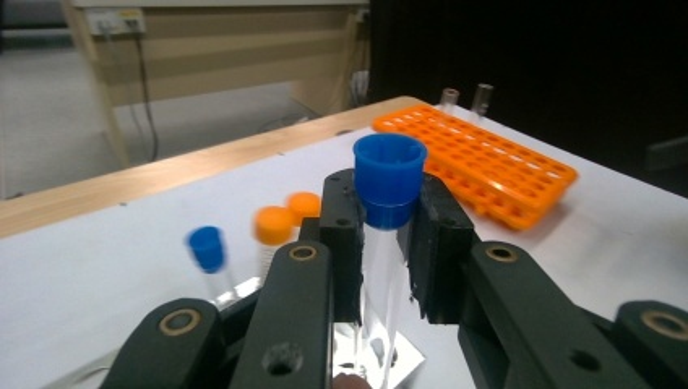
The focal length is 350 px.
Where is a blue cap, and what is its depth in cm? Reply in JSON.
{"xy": [390, 154], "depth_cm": 11.3}
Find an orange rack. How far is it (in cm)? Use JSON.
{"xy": [502, 179], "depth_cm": 39.3}
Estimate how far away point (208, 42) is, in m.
1.469
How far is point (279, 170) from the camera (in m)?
0.457
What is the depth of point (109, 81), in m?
1.330
